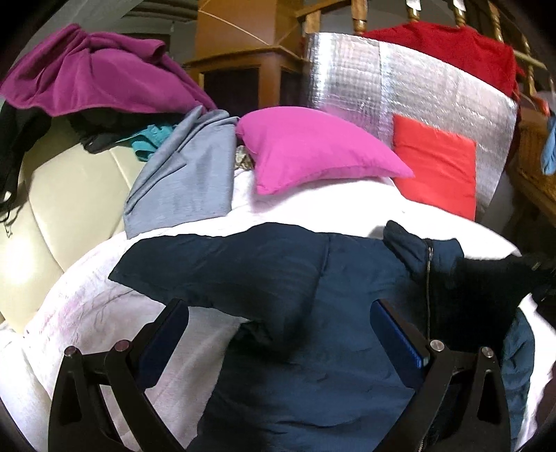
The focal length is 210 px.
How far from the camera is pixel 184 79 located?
53.4cm

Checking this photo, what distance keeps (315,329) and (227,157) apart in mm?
427

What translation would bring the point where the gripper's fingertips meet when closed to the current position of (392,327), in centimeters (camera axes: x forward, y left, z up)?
(-5.1, -5.2, -0.5)

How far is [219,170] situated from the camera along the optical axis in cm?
46.7

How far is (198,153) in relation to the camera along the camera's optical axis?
47.1cm

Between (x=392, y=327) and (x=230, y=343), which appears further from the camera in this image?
(x=230, y=343)

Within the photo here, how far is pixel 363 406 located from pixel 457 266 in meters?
0.29

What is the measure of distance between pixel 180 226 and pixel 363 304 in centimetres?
36.4

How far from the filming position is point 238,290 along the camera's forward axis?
214 millimetres

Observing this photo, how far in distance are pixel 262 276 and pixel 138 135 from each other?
1.526 ft

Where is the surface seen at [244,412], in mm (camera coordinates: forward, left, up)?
(144, 30, -158)

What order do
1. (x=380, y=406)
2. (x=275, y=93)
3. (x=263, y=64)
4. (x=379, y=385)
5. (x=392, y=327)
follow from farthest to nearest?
(x=275, y=93) > (x=263, y=64) > (x=379, y=385) > (x=380, y=406) > (x=392, y=327)

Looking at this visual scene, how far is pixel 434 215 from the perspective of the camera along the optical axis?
0.48 metres

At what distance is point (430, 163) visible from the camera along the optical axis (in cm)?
58.3

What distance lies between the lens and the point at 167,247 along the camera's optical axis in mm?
309

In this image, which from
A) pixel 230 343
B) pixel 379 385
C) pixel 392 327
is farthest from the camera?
pixel 230 343

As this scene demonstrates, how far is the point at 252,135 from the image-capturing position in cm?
43.1

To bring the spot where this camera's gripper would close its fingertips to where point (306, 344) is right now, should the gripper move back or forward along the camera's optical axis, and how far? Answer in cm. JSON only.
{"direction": "forward", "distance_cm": 7.5}

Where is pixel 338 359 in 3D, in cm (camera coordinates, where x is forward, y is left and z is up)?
(19.3, -6.4, -12.8)

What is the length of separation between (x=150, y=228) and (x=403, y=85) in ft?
3.19

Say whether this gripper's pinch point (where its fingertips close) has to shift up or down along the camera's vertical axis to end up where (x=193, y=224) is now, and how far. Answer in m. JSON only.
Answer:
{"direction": "up", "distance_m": 0.063}

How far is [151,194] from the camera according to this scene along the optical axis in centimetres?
40.4

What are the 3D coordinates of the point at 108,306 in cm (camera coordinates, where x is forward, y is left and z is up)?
(23.9, 26.0, -10.5)

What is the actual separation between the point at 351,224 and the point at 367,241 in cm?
9.0

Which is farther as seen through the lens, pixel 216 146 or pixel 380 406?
pixel 216 146

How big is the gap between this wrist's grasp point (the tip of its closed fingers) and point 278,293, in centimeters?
7.9
